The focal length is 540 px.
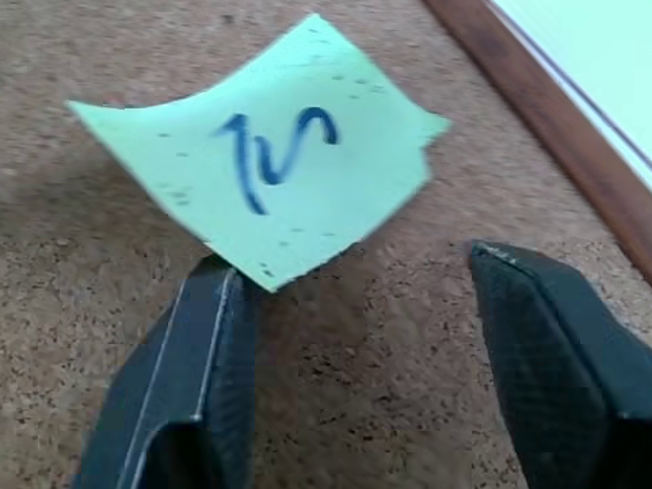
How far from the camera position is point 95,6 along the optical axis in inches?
4.85

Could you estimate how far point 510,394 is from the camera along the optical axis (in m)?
0.09

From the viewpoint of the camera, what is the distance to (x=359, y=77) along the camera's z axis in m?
0.14

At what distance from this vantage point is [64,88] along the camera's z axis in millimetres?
111

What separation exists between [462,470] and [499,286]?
34 millimetres

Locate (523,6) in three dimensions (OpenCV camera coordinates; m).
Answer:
(0.065, -0.079, 0.176)

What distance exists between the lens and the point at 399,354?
10.4cm

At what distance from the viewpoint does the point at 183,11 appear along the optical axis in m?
0.13

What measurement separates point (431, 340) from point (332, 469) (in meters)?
0.03

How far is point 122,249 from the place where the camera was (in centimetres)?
9.8

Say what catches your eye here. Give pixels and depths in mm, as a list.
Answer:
- cork board [29,359]: 86 mm

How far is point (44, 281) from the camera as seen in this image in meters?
0.09

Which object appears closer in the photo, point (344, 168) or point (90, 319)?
point (90, 319)

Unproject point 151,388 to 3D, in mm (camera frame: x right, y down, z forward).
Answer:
(-22, 18, 65)

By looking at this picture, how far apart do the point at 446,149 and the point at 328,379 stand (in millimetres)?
65

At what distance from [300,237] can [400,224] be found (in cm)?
2.4

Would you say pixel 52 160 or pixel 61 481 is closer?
pixel 61 481

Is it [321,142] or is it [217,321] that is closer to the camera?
[217,321]
